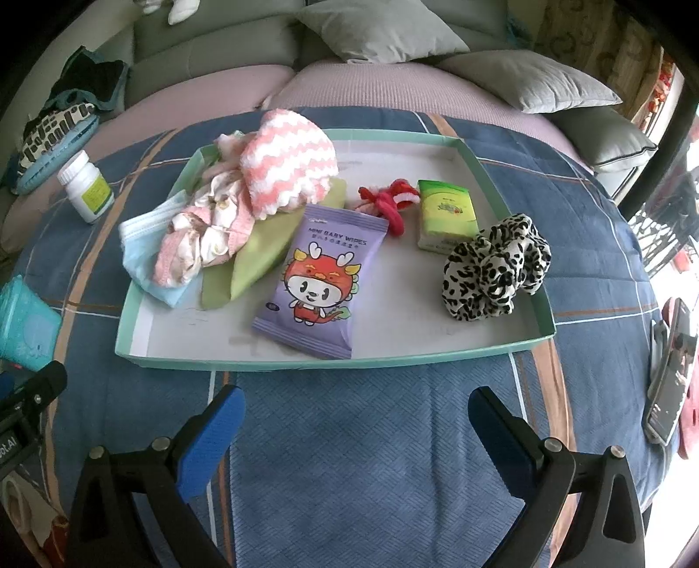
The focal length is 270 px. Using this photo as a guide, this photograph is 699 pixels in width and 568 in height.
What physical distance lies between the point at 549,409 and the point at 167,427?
26.0cm

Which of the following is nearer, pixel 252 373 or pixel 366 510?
pixel 366 510

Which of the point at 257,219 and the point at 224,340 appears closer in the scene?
the point at 224,340

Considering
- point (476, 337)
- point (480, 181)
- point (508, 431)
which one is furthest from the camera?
point (480, 181)

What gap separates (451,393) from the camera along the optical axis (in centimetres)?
15.2

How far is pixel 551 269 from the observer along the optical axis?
19.2cm

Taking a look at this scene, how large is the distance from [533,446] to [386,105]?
0.49m

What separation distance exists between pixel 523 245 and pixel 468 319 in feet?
0.20

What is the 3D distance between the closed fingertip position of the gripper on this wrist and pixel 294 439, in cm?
5.2

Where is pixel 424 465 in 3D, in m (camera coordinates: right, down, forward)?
(0.041, 0.090, 0.132)

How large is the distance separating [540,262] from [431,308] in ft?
0.26

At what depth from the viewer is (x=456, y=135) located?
296mm

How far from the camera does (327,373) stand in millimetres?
157

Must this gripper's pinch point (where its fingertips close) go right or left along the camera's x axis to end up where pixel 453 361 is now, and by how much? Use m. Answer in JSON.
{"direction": "right", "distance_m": 0.063}

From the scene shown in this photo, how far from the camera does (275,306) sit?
154 millimetres

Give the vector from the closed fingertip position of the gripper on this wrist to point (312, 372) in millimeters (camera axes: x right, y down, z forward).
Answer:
(-26, 2, 27)

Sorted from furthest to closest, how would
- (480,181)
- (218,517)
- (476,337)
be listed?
(480,181) → (476,337) → (218,517)

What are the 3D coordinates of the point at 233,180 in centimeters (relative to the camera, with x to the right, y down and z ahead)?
(-8.2, -8.7, 15.6)

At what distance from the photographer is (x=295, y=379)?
154 mm

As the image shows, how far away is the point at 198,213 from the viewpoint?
151 mm

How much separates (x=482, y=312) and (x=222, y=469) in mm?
188

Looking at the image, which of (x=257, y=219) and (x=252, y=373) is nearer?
(x=252, y=373)

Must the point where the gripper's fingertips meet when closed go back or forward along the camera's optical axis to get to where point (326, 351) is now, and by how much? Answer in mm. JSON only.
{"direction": "forward", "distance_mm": 26}

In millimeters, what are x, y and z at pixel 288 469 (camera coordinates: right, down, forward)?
(-37, 91, 129)

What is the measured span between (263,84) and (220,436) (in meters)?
0.75

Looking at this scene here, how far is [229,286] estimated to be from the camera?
170 mm

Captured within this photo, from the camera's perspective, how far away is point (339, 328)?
0.15 m
